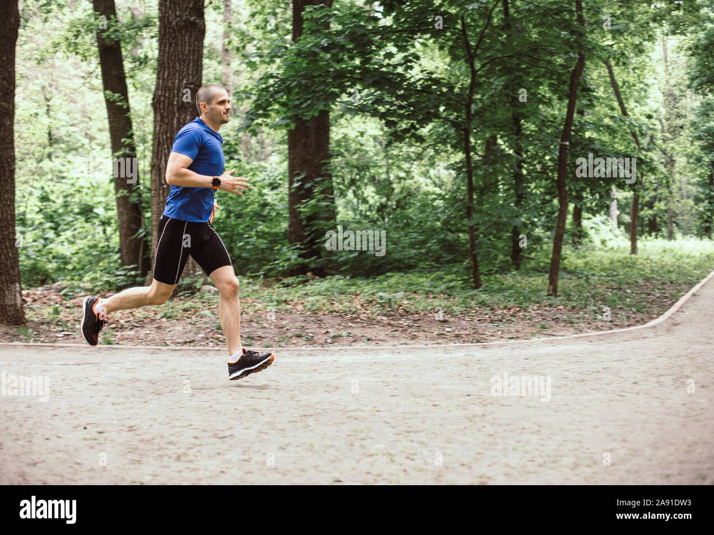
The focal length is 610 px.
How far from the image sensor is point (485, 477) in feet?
10.4

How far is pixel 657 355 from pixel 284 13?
46.5ft

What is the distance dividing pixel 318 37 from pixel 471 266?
213 inches

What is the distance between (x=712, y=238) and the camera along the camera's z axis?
134 feet

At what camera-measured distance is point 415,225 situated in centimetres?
1484

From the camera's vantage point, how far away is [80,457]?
3.48 m

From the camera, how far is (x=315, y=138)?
47.4ft

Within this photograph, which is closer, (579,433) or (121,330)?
(579,433)

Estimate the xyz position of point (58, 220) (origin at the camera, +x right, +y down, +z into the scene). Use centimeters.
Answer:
(-837, -131, 1700)

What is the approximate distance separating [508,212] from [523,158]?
200 centimetres

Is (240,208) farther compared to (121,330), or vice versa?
(240,208)

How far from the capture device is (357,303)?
1049 cm

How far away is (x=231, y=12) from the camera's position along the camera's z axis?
2269 cm

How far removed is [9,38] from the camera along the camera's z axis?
862 centimetres

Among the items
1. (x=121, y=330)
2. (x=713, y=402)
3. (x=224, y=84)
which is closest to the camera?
(x=713, y=402)

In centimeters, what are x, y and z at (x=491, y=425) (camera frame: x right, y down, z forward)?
(90, 106, 409)

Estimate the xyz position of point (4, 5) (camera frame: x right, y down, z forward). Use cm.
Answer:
(-499, -370, 857)

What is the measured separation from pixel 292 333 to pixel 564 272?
10.4m

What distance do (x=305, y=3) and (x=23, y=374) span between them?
11.2 metres

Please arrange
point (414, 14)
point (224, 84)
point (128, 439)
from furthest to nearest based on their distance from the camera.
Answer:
point (224, 84) → point (414, 14) → point (128, 439)

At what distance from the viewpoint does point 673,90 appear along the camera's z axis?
154ft

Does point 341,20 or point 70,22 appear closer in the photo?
point 341,20

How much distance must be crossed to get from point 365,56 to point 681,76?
4371 cm
